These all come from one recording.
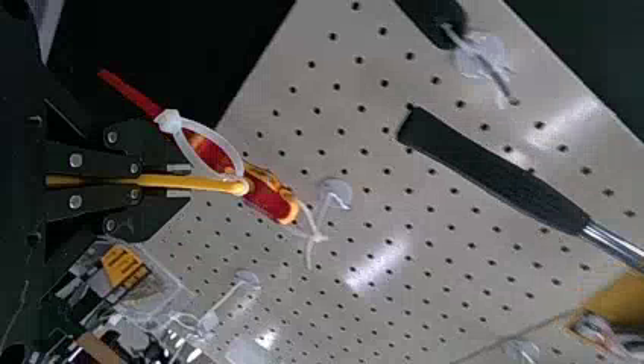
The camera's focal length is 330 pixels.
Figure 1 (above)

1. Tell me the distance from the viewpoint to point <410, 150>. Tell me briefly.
The estimated depth of point <410, 150> from the camera is 0.318m.
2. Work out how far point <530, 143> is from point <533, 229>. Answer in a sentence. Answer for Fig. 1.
A straight line from point <530, 143> to point <533, 229> would be 0.091m long.
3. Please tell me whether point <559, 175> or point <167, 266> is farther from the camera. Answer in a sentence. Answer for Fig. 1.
Measured from the camera, the farther of point <559, 175> and point <167, 266> is point <167, 266>.
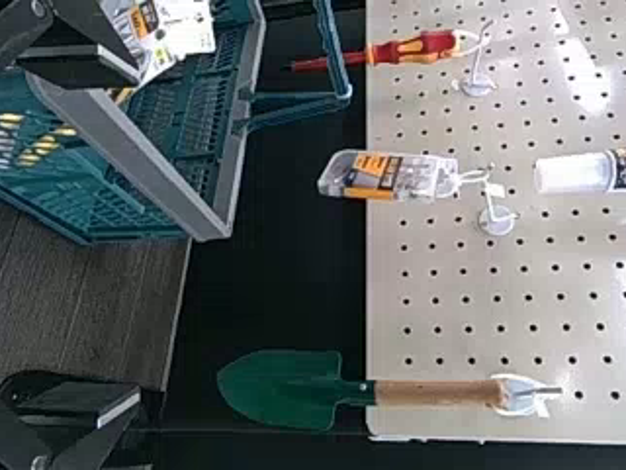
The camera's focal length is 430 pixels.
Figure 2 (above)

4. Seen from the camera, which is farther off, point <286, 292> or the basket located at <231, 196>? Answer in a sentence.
Of point <286, 292> and the basket located at <231, 196>, the one sitting further away is point <286, 292>.
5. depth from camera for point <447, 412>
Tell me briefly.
Point <447, 412> has a depth from the camera of 0.385m.
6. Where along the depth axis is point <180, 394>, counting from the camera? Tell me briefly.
Measured from the camera, point <180, 394> is 0.563m away.
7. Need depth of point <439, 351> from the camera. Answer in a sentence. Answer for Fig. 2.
From the look of it, point <439, 351> is 0.423m from the camera.
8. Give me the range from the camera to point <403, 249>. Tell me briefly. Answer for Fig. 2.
The camera is separated from point <403, 249> by 0.477m.
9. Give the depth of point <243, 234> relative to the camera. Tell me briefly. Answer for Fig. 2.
The depth of point <243, 234> is 0.624m.
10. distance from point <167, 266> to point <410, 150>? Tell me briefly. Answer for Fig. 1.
Point <167, 266> and point <410, 150> sit about 0.394m from each other.
